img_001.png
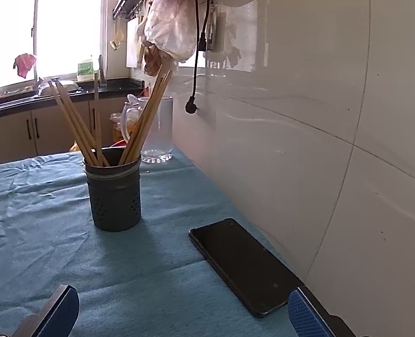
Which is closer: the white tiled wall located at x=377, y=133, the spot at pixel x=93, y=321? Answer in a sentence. Checking the white tiled wall located at x=377, y=133 against the spot at pixel x=93, y=321, the one with less depth is the spot at pixel x=93, y=321.
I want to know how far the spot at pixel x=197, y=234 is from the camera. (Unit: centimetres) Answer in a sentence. The range from the camera to the spot at pixel x=197, y=234 is 34.3 cm.
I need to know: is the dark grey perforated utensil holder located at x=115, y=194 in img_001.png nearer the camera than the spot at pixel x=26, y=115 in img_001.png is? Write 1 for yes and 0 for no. 1
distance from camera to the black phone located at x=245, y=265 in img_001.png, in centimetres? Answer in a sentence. The z-distance from the camera to the black phone located at x=245, y=265 in img_001.png is 29.0 cm.
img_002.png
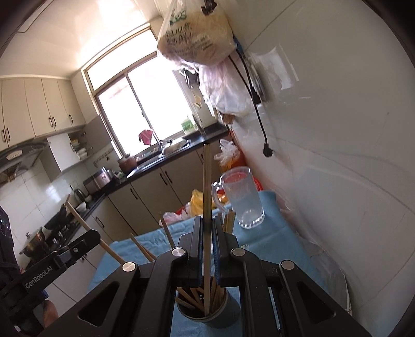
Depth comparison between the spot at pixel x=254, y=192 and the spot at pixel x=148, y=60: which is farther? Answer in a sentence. Of the spot at pixel x=254, y=192 and the spot at pixel x=148, y=60, the one with the larger depth is the spot at pixel x=148, y=60.
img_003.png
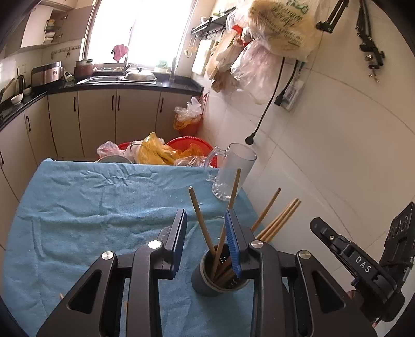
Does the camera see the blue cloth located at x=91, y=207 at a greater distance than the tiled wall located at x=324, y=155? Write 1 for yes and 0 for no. 0
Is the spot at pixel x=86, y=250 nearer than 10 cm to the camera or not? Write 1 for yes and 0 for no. 0
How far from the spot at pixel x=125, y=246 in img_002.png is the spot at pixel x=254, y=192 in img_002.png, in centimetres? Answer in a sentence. As the crow flies, the spot at pixel x=254, y=192 in img_002.png to the spot at pixel x=125, y=246 in img_002.png is 53.8 cm.
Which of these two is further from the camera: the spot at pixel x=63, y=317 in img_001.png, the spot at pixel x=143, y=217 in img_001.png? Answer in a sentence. As for the spot at pixel x=63, y=317 in img_001.png and the spot at pixel x=143, y=217 in img_001.png, the farther away is the spot at pixel x=143, y=217 in img_001.png.
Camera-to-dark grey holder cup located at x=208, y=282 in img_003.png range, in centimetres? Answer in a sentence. Along the camera's viewing axis, the dark grey holder cup located at x=208, y=282 in img_003.png is 19.1 cm out.
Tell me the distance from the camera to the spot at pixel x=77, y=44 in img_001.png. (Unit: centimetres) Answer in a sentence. The z-distance from the camera to the spot at pixel x=77, y=44 in img_001.png is 172.4 cm.
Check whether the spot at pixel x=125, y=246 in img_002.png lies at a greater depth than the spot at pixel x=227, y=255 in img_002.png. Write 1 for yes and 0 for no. 1
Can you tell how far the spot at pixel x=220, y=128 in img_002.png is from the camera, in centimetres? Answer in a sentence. The spot at pixel x=220, y=128 in img_002.png has a depth from the camera of 152.3 cm.
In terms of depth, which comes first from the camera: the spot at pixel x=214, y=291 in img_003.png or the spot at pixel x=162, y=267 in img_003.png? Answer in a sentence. Between the spot at pixel x=214, y=291 in img_003.png and the spot at pixel x=162, y=267 in img_003.png, the one more in the foreground is the spot at pixel x=162, y=267 in img_003.png.
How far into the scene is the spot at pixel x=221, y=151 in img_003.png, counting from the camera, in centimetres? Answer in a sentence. The spot at pixel x=221, y=151 in img_003.png appears at a camera distance of 40.8 cm.
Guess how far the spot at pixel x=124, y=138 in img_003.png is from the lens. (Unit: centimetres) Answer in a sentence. The picture puts the spot at pixel x=124, y=138 in img_003.png at a depth of 128.7 cm.
